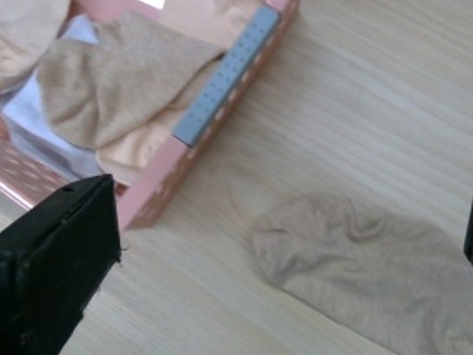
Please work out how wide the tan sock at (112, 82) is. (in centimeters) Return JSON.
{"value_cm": 10.3}
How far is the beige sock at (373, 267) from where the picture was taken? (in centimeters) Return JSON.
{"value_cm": 23.8}
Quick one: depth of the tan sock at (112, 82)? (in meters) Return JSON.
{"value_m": 0.245}
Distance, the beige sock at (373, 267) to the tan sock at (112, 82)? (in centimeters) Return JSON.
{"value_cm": 20.5}
